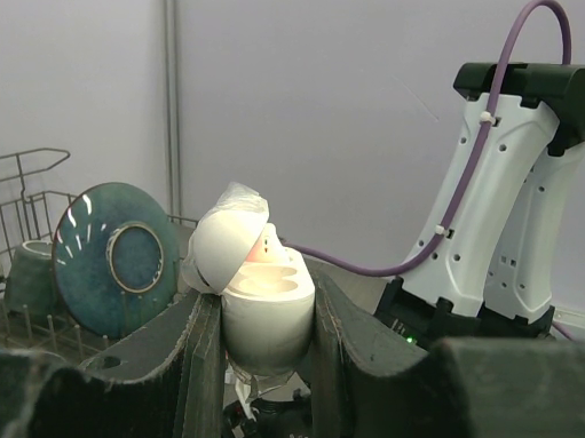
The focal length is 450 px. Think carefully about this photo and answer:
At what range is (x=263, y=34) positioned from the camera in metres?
0.870

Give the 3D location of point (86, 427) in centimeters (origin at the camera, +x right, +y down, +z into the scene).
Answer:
(-1.4, 1.4, 3.0)

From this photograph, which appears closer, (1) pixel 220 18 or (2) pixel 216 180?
(1) pixel 220 18

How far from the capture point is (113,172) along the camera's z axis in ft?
2.973

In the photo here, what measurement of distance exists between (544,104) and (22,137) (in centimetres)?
74.0

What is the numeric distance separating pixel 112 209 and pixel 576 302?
0.754m

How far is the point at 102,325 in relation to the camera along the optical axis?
0.534 m

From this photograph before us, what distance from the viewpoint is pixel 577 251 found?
2.455ft

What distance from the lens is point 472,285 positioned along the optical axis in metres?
0.367

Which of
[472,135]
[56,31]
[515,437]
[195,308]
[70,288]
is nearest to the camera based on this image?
[515,437]

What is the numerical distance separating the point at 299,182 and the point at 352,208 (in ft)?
0.399

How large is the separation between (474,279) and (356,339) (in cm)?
31.3

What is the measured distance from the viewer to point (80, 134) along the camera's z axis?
32.29 inches

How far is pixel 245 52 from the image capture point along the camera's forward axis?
896 mm

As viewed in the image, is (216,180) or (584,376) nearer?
(584,376)

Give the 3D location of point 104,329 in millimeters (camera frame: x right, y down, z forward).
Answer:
(-229, 136, 538)

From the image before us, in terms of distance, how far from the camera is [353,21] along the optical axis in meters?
0.792
